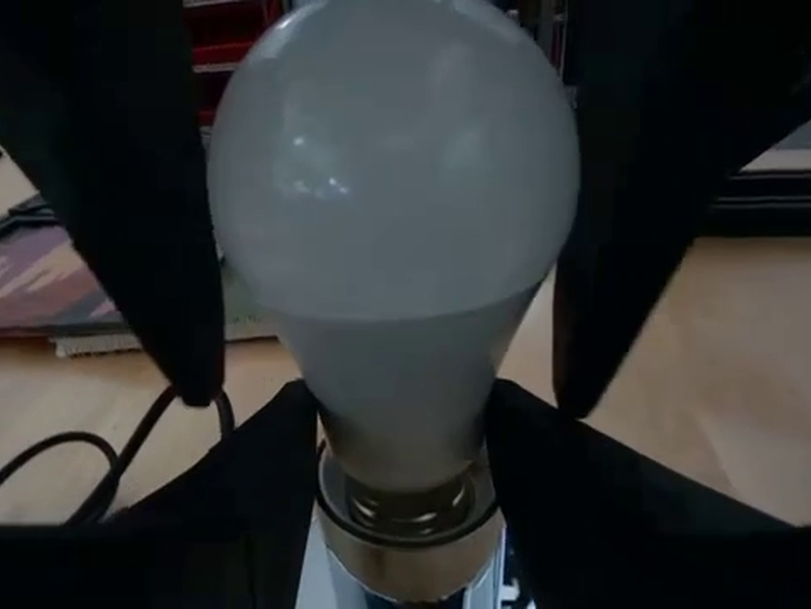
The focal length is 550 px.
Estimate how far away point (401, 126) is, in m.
0.06
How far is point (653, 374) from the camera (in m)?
0.25
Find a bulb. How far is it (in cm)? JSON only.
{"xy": [396, 142], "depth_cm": 6.3}
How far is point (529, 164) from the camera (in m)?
0.07
